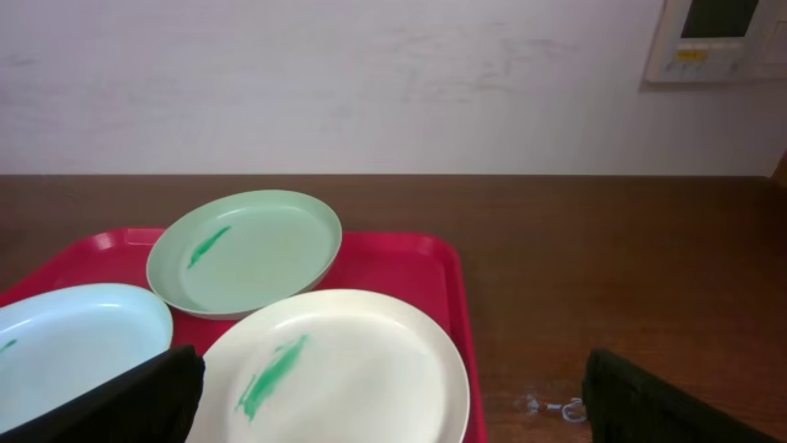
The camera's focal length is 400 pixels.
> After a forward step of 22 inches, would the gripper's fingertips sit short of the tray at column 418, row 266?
no
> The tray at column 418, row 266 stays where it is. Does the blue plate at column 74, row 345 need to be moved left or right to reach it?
right
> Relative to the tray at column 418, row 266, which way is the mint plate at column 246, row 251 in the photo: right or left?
left
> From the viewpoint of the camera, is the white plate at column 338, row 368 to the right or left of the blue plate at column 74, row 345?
right
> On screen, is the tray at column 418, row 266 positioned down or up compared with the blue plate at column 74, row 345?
up
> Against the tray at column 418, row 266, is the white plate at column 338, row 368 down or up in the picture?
down
